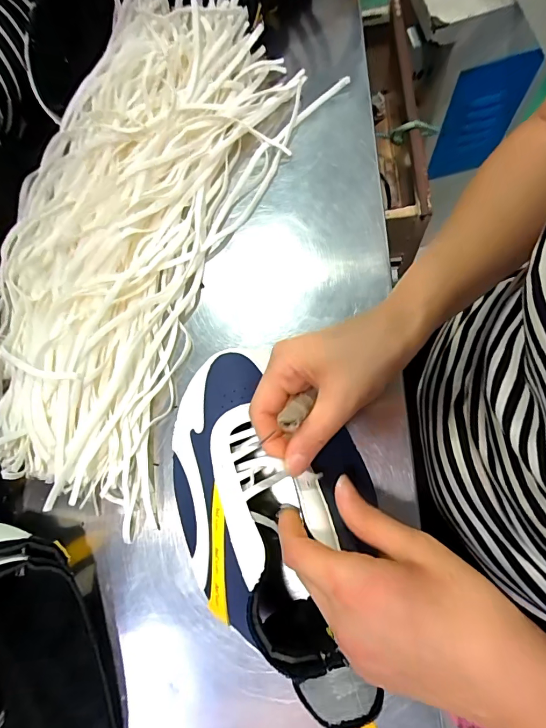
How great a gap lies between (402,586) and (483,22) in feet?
2.460

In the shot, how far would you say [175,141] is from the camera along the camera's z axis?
383mm

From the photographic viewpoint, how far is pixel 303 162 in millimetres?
404

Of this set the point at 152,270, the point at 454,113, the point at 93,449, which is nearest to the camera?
the point at 93,449

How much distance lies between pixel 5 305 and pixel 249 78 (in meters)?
0.335

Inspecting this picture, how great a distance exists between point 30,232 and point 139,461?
258 millimetres

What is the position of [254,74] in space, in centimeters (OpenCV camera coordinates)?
(-1.9, -29.9, 41.3)

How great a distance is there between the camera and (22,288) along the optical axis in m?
0.370

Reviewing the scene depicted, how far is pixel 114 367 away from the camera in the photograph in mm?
342

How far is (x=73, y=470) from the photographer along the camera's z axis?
1.046 feet

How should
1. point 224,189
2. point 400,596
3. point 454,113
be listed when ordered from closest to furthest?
point 400,596, point 224,189, point 454,113

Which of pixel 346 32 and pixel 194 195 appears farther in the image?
pixel 346 32

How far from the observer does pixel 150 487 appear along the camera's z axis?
32.7 centimetres

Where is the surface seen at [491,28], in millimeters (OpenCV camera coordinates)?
(319, -488, 587)

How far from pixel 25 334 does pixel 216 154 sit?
249 mm

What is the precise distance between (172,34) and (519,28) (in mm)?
535

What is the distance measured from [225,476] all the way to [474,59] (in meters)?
0.751

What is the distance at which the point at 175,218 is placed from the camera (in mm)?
388

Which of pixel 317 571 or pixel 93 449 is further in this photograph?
pixel 93 449

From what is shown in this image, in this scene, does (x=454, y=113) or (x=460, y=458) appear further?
(x=454, y=113)

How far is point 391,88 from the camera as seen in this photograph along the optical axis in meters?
0.620

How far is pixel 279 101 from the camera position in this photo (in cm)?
41.4

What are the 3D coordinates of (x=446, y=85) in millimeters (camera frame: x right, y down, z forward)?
(287, -462, 665)
